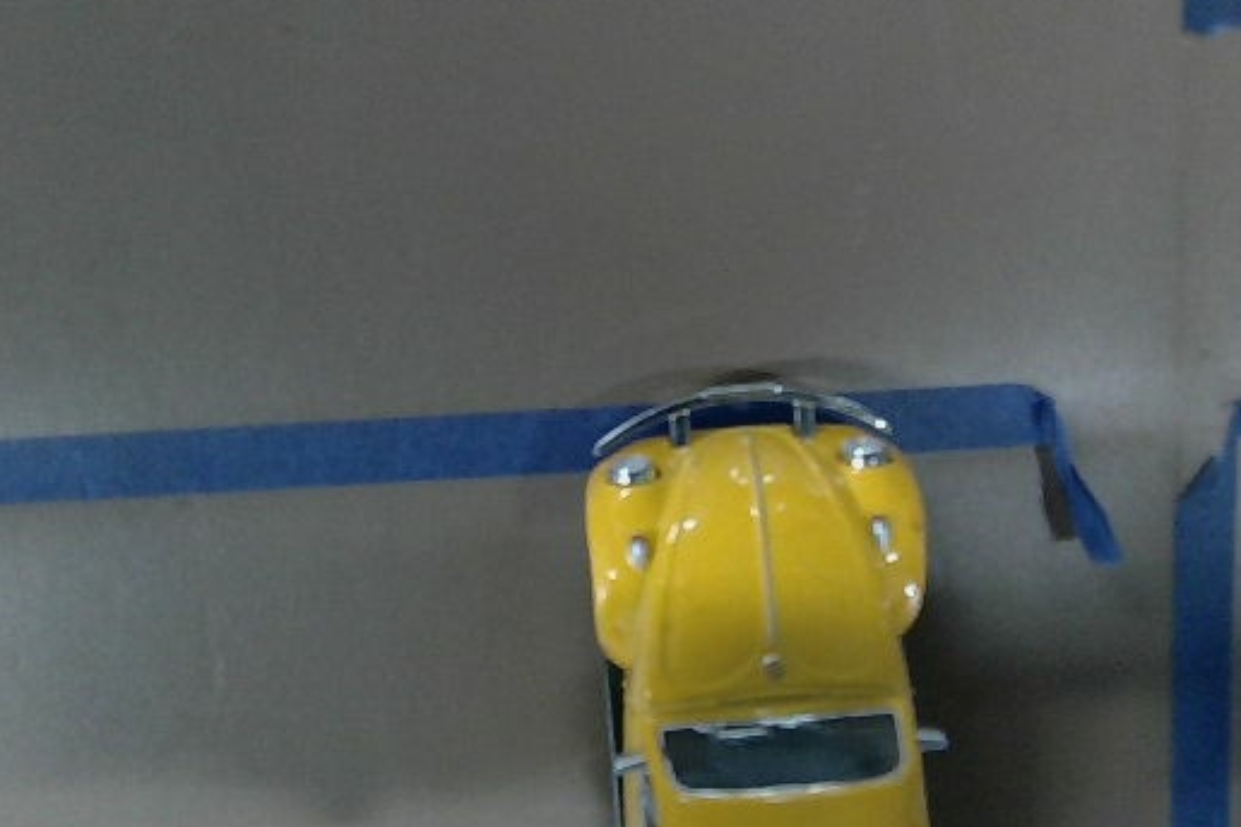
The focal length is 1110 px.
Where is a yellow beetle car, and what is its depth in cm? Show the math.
Position in the image: (758, 539)
Endpoints: (614, 748), (914, 723)
Span in pixels = √((914 − 614)² + (748 − 723)²) = 301 px
Real span ≈ 4.2 cm
Depth = focal length × real span ÷ span in pixels = 1110 × 4.2 ÷ 301 = 15.5 cm
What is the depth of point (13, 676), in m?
0.181
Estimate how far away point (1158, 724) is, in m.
0.186
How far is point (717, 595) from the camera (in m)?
0.150
